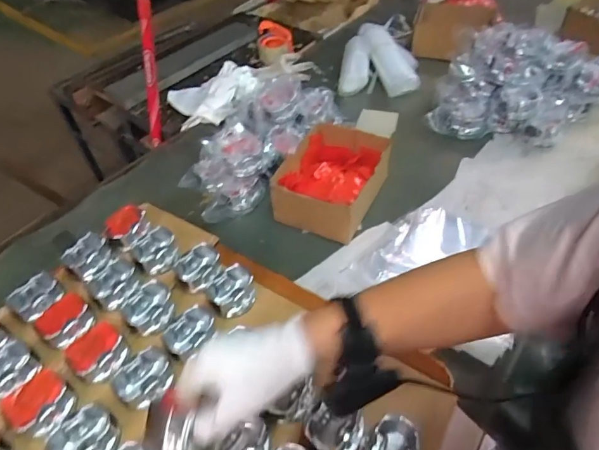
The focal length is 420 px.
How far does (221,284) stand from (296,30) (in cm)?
82.3

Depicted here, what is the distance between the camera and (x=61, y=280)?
664 millimetres

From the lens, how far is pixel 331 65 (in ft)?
3.52

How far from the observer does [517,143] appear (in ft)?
2.76

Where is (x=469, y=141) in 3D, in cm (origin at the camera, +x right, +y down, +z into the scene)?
(35.8, -17.5, 87.7)

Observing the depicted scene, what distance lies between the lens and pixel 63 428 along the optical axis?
506 millimetres

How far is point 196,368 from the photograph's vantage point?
37.0 centimetres

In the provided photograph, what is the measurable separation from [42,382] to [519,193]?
82.0cm

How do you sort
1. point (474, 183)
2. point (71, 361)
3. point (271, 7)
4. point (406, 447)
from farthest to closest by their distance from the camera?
point (271, 7) → point (474, 183) → point (71, 361) → point (406, 447)

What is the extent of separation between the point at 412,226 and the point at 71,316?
1.806 feet

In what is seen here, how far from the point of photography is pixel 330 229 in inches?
27.70

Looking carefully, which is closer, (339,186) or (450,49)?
(339,186)

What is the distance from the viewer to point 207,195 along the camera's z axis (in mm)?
818

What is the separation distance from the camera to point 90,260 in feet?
2.21

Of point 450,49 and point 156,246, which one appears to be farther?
point 450,49

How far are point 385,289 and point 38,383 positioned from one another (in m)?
0.45

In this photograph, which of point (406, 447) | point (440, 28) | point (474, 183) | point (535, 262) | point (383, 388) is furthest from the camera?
point (440, 28)

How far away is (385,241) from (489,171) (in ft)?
0.94

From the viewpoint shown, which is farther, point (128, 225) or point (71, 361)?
point (128, 225)

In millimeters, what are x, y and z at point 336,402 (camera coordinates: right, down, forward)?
(34, 160, 383)

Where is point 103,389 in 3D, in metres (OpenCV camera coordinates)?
(-0.259, 0.217, 0.569)

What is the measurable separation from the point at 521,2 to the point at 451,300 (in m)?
1.30

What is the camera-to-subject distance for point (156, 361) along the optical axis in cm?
57.4
